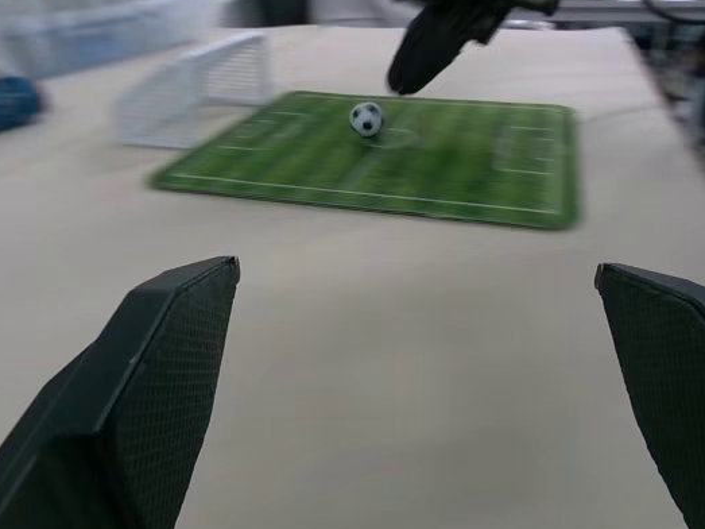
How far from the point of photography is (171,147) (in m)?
0.35

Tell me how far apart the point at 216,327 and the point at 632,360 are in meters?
0.07

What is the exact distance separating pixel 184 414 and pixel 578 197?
0.23 metres

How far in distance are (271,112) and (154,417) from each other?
0.36m

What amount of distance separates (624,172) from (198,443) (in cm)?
27.7

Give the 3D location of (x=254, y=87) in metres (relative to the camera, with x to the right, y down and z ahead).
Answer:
(-0.081, -0.146, 0.435)

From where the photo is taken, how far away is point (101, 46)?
0.59 meters

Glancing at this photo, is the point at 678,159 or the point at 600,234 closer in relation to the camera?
the point at 600,234

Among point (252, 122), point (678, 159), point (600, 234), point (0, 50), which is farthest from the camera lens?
point (0, 50)

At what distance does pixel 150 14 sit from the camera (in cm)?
62.0

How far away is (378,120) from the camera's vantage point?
336mm

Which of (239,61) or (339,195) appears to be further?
(239,61)

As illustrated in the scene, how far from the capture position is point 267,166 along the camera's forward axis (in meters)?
0.31

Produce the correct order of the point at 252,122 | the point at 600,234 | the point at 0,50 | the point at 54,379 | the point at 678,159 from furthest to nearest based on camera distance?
1. the point at 0,50
2. the point at 252,122
3. the point at 678,159
4. the point at 600,234
5. the point at 54,379

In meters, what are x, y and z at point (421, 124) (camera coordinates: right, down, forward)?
(0.047, -0.096, 0.359)

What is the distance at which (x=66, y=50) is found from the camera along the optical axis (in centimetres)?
57.4

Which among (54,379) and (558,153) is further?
(558,153)

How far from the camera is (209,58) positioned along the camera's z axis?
0.34 meters

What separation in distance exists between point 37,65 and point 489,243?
0.56 meters

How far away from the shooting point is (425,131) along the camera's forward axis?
34.8 centimetres

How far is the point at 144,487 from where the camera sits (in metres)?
0.07

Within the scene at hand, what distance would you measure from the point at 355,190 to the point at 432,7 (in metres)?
0.13

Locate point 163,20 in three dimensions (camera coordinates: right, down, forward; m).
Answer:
(-0.227, -0.294, 0.637)
